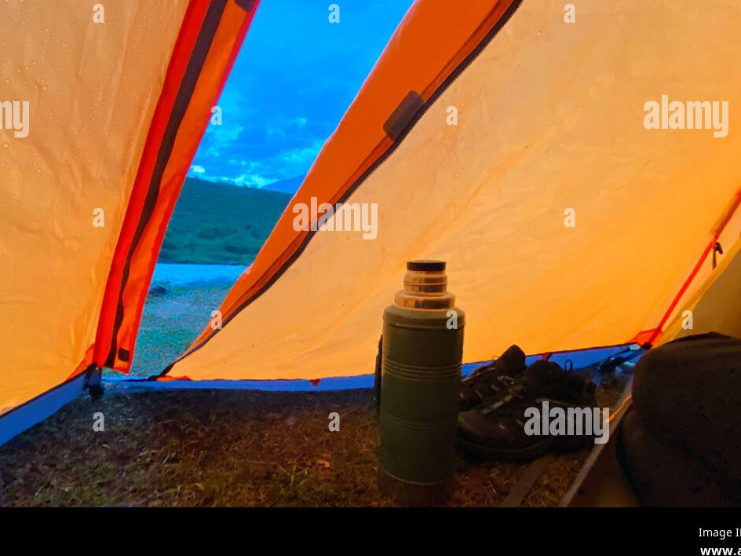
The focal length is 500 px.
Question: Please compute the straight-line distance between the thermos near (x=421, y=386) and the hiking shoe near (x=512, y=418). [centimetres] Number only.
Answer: 25.0

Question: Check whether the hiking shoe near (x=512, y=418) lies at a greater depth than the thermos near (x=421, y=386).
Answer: Yes.

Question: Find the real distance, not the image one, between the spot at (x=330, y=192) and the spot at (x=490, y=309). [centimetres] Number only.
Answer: 42.1

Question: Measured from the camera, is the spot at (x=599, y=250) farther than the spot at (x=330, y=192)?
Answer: Yes.

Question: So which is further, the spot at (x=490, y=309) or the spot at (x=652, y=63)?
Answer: spot at (x=490, y=309)

